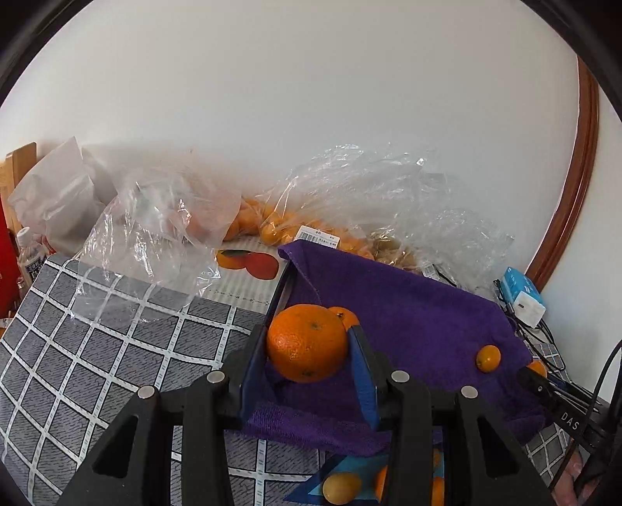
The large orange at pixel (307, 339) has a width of 0.04 metres.
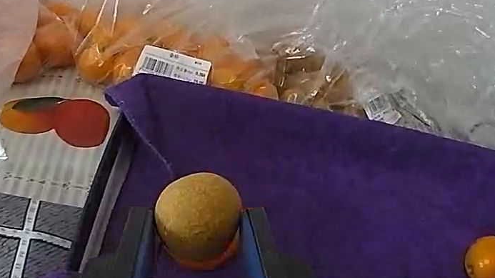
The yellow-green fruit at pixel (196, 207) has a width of 0.02 metres.
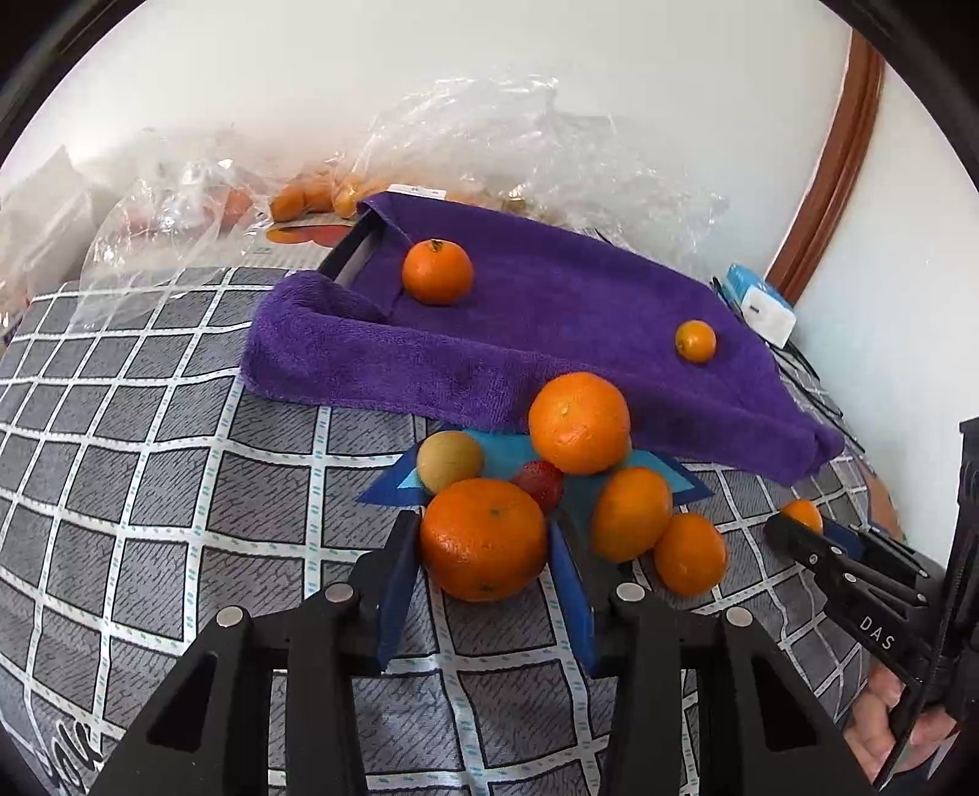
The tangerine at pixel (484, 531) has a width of 0.04 metres.
